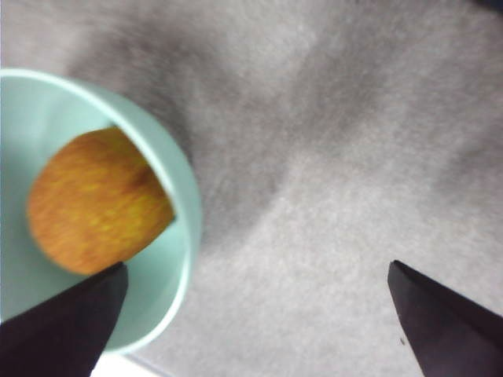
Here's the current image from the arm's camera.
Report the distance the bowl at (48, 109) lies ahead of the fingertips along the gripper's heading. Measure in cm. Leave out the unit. 7.2
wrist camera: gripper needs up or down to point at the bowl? up
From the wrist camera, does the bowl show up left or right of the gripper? left
